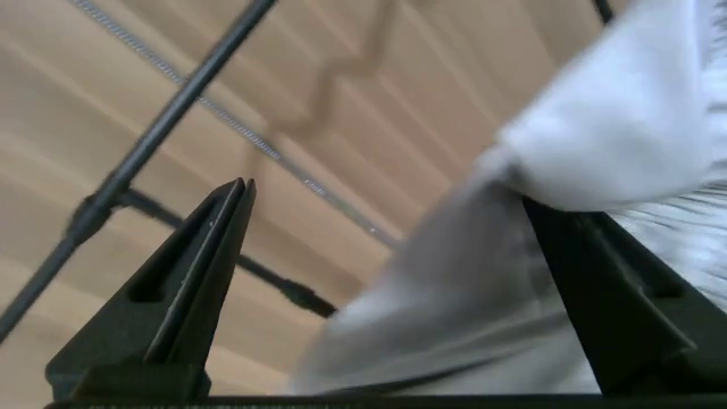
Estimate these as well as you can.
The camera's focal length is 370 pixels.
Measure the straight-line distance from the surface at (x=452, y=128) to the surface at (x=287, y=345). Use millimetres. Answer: Around 663 mm.
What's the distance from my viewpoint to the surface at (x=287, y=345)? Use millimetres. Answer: I'd estimate 874 mm.
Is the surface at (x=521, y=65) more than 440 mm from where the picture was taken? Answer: Yes.
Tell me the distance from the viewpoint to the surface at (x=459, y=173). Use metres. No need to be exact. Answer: 0.99 m from the camera.
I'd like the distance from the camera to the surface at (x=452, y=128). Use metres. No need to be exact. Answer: About 0.92 m from the camera.
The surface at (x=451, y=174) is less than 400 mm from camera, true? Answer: No.
